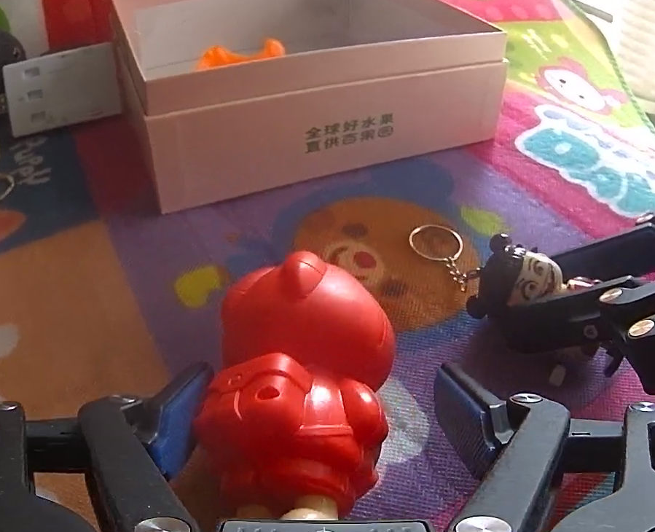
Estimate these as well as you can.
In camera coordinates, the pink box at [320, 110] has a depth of 0.251 meters.
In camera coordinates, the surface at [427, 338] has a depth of 0.204 meters.
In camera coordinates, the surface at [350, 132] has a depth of 0.266 meters.
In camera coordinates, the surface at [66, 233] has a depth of 0.244 meters.
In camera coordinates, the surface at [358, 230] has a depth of 0.250 meters.
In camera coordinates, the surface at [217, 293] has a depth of 0.218 meters.
